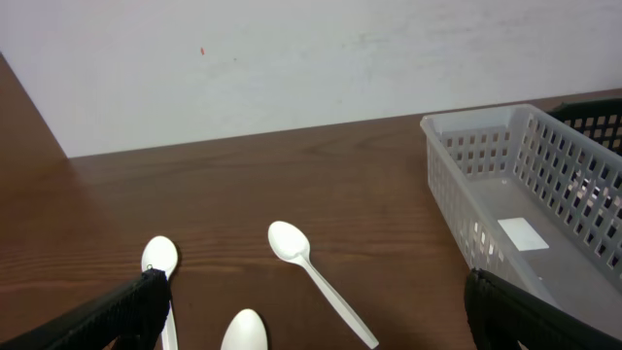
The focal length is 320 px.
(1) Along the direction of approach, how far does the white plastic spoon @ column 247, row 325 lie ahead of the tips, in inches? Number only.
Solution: 4.3
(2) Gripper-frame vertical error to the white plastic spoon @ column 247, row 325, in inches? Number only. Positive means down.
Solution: +6.1
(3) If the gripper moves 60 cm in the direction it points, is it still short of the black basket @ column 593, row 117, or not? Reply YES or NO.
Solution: NO
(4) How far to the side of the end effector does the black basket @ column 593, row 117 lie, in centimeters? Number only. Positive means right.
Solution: +31.1
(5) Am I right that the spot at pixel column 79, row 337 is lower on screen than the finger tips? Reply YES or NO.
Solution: YES
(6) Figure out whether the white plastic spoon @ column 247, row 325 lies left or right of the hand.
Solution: left
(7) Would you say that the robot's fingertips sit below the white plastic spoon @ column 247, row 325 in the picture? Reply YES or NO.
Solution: NO
